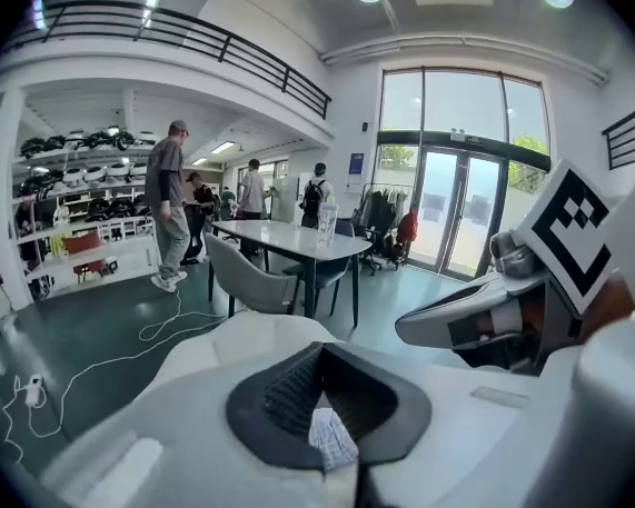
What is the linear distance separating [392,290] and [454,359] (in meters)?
1.15

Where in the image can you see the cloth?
(331, 436)

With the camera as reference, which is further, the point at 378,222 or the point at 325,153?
the point at 325,153

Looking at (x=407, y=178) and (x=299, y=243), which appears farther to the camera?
(x=407, y=178)

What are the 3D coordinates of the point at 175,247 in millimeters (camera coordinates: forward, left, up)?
(1356, 1380, 78)

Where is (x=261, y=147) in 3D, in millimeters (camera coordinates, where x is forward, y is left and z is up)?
(4419, 1634, 3170)

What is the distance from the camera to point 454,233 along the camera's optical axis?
2.60 meters

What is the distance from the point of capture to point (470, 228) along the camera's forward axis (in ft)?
7.91

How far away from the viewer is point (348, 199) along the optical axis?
11.347ft

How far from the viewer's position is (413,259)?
123.58 inches

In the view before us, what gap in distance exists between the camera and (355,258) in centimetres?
112.6

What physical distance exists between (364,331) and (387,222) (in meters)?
1.78

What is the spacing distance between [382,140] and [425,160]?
3.208 feet

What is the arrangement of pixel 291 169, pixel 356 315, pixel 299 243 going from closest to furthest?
1. pixel 299 243
2. pixel 356 315
3. pixel 291 169

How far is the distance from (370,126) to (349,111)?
67.7 cm

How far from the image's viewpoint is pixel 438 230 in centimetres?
277.8

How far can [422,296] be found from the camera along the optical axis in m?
1.96

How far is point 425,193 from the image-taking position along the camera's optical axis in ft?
9.23
